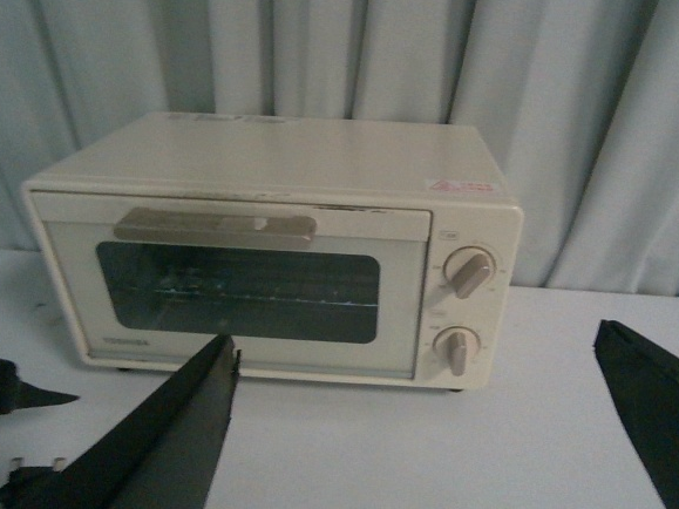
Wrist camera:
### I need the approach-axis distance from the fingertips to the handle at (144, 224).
approx. 0.190 metres

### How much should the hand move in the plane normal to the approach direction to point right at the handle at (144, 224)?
0.148 metres left, then 0.078 metres down

